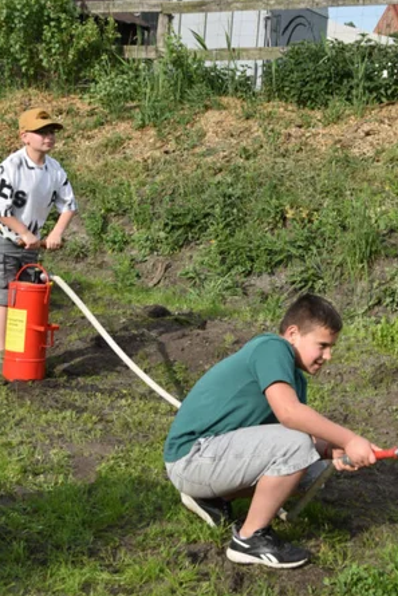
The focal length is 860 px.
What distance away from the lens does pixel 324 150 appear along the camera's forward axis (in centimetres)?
971

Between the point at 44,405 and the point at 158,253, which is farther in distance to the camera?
the point at 158,253

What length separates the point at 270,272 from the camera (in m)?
8.57

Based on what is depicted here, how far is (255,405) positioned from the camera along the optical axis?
11.9 feet

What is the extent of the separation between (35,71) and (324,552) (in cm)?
1156

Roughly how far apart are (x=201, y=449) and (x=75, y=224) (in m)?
7.16

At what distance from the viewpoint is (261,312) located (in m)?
8.04

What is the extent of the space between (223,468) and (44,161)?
3364 millimetres

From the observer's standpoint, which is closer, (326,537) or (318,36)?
(326,537)

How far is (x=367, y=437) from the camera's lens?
5251 mm

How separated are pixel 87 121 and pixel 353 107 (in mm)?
4076

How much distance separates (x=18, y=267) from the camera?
6.25 meters

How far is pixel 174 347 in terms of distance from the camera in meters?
6.84

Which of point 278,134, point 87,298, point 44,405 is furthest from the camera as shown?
point 278,134

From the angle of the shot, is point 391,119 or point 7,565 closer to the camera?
point 7,565

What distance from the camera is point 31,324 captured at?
575cm

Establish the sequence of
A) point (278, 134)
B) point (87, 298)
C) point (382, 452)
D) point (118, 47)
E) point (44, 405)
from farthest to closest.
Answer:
point (118, 47) > point (278, 134) > point (87, 298) > point (44, 405) > point (382, 452)

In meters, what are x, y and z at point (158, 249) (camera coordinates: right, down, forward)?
(-0.44, -0.53, 9.50)

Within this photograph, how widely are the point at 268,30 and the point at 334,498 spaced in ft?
32.6

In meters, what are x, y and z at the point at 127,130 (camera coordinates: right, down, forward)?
(-0.97, -2.31, 11.86)

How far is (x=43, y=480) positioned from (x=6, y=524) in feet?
1.73

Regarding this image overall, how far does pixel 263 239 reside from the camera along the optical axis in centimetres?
868

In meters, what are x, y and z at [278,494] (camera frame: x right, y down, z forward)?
(0.32, 0.81, 3.51)
